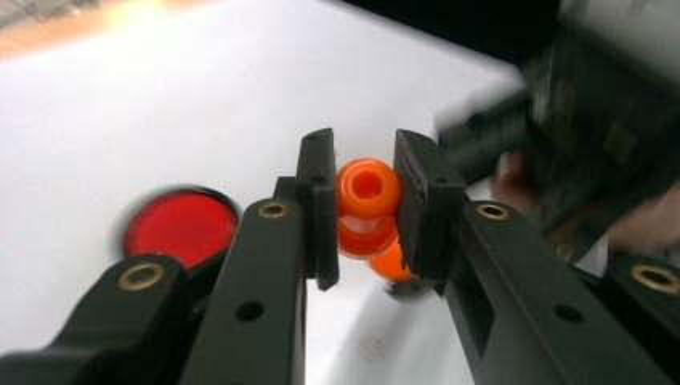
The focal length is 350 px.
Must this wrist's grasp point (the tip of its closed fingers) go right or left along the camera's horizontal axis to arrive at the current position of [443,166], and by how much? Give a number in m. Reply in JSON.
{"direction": "right", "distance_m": 0.021}

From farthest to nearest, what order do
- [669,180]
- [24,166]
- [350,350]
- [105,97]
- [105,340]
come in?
[105,97] → [24,166] → [350,350] → [669,180] → [105,340]

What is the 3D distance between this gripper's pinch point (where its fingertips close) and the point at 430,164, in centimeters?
2.7

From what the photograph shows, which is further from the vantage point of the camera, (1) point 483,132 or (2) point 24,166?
(2) point 24,166

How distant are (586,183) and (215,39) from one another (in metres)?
0.36

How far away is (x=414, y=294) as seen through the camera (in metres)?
0.14

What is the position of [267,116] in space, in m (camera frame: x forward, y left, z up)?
(0.294, 0.062, 0.065)

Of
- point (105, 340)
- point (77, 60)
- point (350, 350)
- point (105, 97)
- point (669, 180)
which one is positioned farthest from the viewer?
point (77, 60)

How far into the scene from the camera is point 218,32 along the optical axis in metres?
0.38

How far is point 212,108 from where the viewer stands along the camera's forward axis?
28.9cm

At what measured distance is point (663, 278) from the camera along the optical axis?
60 mm

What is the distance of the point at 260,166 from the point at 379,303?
0.13 meters

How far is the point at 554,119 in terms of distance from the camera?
0.469 feet

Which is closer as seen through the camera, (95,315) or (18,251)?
(95,315)

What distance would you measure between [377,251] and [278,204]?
4.1 cm

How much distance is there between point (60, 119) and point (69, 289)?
14.1 cm

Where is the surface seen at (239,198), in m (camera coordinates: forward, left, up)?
(0.231, 0.067, -0.004)

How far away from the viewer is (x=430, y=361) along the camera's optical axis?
180 mm

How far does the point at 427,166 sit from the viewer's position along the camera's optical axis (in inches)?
3.41

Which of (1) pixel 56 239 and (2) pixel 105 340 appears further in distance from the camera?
(1) pixel 56 239

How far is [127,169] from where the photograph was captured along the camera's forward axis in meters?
0.23

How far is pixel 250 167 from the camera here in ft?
0.83

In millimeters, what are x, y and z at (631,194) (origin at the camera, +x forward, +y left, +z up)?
(125, -106, -1)

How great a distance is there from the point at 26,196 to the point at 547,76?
0.926ft

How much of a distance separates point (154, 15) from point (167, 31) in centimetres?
4.4

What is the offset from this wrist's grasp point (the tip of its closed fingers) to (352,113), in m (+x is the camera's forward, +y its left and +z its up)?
(0.213, -0.006, 0.069)

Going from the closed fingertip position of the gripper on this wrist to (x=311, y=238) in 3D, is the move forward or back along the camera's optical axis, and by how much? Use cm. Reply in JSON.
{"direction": "back", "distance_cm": 2.5}
